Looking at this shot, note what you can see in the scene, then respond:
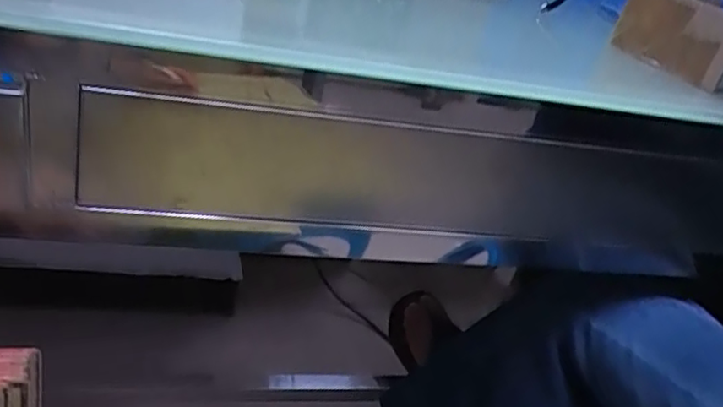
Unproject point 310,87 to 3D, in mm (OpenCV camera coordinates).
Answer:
(-34, -75, 411)

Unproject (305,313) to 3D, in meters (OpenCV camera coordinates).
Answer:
(-0.122, 0.234, 1.331)

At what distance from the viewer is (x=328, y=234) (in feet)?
1.958

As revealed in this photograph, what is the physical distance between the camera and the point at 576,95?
465mm

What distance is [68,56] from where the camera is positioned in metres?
0.362

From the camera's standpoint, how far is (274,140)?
0.451m

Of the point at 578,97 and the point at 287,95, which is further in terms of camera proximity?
the point at 578,97

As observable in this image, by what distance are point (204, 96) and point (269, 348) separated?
3.419ft

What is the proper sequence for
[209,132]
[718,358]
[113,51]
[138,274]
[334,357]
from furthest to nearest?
[334,357], [138,274], [718,358], [209,132], [113,51]

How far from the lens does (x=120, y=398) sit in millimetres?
900

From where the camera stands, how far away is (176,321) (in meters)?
1.259

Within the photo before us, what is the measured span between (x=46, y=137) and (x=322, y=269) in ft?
2.925

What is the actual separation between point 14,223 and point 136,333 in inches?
35.07

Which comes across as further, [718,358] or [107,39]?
[718,358]

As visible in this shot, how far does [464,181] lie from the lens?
57.0 cm

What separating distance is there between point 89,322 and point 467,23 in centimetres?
89.2

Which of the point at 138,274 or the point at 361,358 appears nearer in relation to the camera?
the point at 138,274

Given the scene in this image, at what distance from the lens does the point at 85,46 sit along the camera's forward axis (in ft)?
1.193

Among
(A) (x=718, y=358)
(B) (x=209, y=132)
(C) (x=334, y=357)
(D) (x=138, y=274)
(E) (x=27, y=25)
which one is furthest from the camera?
(C) (x=334, y=357)

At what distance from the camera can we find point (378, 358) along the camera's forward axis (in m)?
1.408

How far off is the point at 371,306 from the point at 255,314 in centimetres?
24.5

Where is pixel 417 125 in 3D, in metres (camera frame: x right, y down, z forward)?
(0.038, -0.055, 0.454)

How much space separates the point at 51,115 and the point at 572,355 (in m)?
0.520
